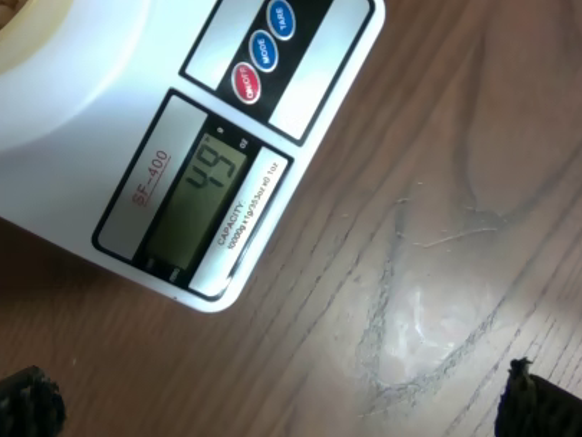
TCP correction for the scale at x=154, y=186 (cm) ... 5.0 to the left, 1.0 up
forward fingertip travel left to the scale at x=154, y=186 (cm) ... 10.1
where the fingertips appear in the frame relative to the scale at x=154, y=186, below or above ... below
